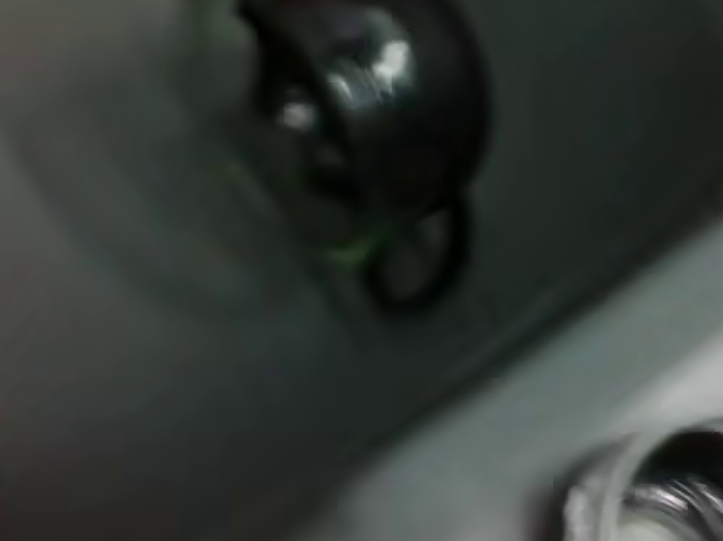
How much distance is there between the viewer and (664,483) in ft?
0.96

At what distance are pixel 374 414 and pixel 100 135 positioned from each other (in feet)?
0.34

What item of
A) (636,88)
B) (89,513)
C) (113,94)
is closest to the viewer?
(89,513)

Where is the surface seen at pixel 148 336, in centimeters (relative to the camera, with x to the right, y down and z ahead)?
(-5.3, 1.6, 25.5)

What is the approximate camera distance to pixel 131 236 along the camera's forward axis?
26.4cm

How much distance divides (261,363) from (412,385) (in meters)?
0.04

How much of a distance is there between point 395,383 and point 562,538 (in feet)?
0.21

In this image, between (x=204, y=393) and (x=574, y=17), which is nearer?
(x=204, y=393)

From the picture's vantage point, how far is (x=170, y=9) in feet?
0.94

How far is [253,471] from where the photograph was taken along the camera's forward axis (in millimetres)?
251

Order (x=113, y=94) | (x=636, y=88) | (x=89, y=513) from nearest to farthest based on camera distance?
1. (x=89, y=513)
2. (x=113, y=94)
3. (x=636, y=88)

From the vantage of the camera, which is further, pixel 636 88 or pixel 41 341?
pixel 636 88

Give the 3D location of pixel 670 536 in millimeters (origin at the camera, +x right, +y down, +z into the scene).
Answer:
(87, 75, 291)

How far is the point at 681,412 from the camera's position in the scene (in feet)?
1.01

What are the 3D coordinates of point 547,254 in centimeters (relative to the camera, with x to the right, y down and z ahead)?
(5.4, -0.5, 29.7)

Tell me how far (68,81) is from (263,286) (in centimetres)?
7.4

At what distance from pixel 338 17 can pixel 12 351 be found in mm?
110

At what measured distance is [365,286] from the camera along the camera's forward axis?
0.908ft

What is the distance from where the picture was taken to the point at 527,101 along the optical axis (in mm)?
317

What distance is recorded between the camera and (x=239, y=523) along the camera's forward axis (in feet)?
0.80

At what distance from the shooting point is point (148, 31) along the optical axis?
11.09 inches

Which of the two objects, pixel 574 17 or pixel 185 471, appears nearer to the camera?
pixel 185 471

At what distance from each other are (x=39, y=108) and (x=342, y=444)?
11.6 cm
